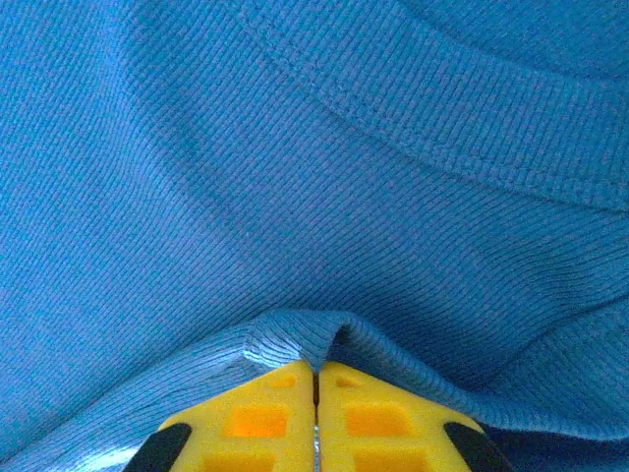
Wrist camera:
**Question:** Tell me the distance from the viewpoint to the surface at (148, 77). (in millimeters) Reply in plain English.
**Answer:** The camera sees the surface at (148, 77) at a depth of 102 mm.

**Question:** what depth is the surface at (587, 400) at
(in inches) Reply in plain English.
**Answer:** The z-distance from the camera to the surface at (587, 400) is 3.7 in.

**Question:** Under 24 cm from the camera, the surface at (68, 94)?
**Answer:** Yes

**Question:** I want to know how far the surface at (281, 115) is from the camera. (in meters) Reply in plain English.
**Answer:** The surface at (281, 115) has a depth from the camera of 0.098 m.

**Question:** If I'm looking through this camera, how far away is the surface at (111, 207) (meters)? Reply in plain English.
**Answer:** The surface at (111, 207) is at a depth of 0.119 m.

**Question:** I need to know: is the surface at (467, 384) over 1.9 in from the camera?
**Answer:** Yes

